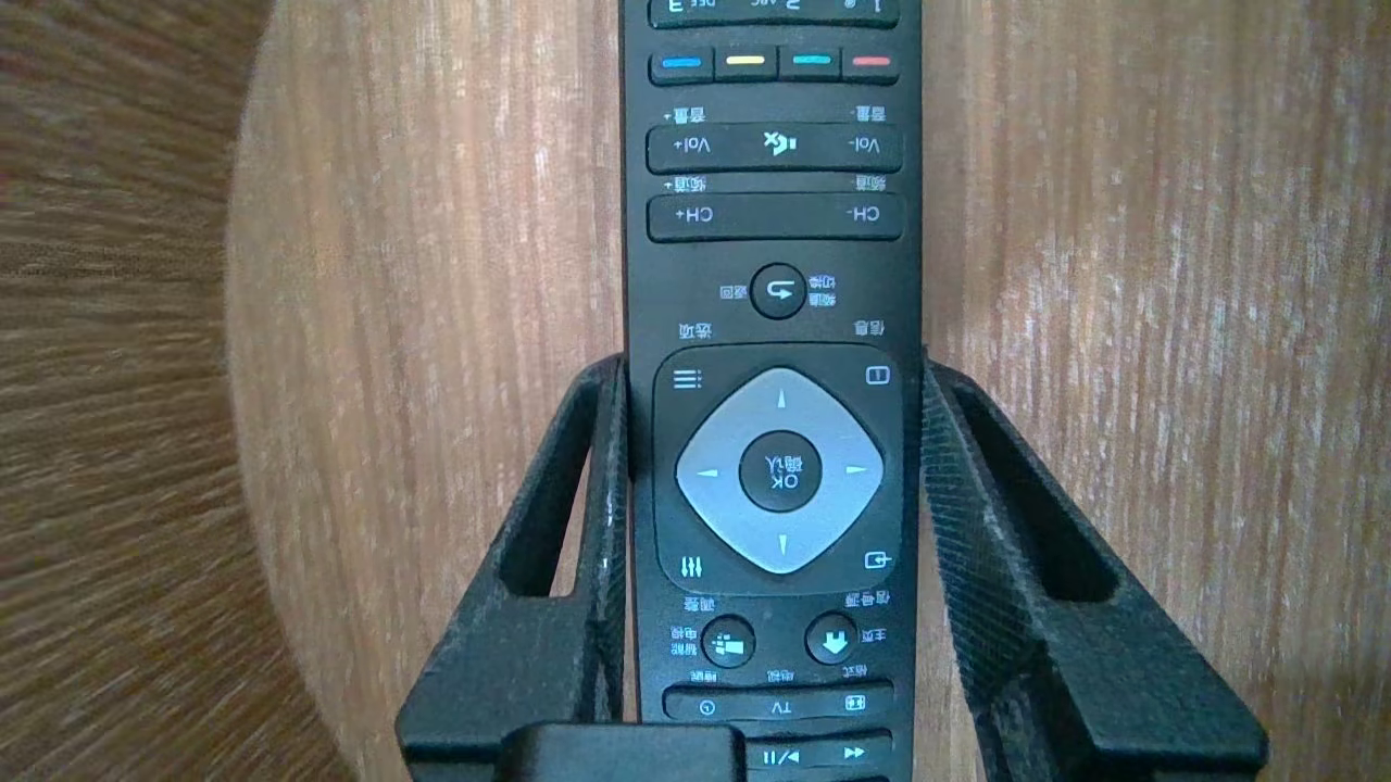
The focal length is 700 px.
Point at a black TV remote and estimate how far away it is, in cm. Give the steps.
Pixel: (769, 83)
Edge pixels: (630, 391), (918, 391)
Size in the image = 918 - 630 = 288 px
True size ≈ 4.6 cm
Distance = focal length × true size / size in the image = 700 × 4.6 / 288 = 11.2 cm
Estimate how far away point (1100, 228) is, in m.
0.14
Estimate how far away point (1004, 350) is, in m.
0.14
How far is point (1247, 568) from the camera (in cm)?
14.1
